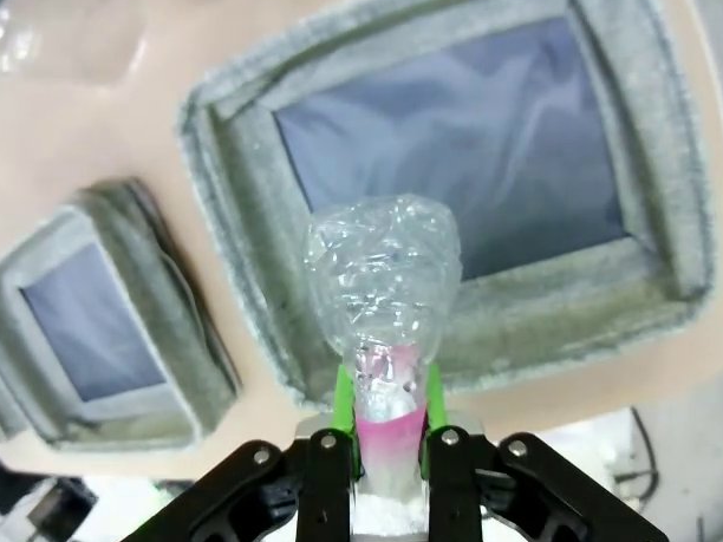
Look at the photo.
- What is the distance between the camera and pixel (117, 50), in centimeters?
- about 28.8 cm
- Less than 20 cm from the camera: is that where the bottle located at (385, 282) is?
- yes
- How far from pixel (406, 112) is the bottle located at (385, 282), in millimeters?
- about 181 mm
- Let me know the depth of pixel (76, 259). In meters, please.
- about 0.361 m
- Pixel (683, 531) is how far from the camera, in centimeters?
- about 133.6 cm
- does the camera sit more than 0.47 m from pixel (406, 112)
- no
